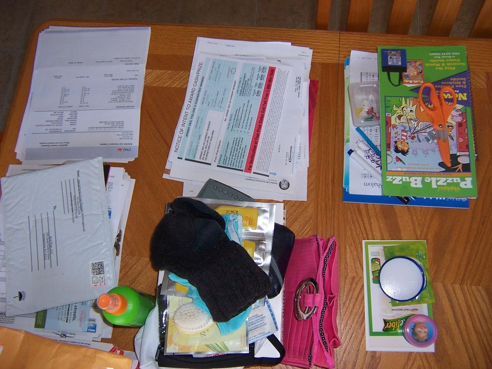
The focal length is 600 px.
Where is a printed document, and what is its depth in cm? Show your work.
Location: (246, 118)
Opposite edges: (239, 186), (253, 42)
Apparent span = √((253 - 239)² + (186 - 42)²) = 145 px
Real span ≈ 27.1 cm
Depth = focal length × real span / apparent span = 600 × 27.1 / 145 = 112.1 cm
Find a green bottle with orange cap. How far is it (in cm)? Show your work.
Location: (126, 306)
Opposite edges: (97, 302), (151, 309)
Apparent span = √((151 - 97)² + (309 - 302)²) = 54 px
Real span ≈ 8.5 cm
Depth = focal length × real span / apparent span = 600 × 8.5 / 54 = 94.4 cm
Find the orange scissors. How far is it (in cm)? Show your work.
Location: (439, 117)
Opposite edges: (431, 83), (448, 166)
Apparent span = √((448 - 431)² + (166 - 83)²) = 85 px
Real span ≈ 14.8 cm
Depth = focal length × real span / apparent span = 600 × 14.8 / 85 = 104.5 cm
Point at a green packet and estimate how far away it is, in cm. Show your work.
Location: (419, 257)
Opposite edges: (405, 241), (423, 303)
Apparent span = √((423 - 405)² + (303 - 241)²) = 65 px
Real span ≈ 11.1 cm
Depth = focal length × real span / apparent span = 600 × 11.1 / 65 = 102.5 cm
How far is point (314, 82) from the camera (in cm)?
112.3
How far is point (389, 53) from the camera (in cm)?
109.1
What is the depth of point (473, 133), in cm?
105.9
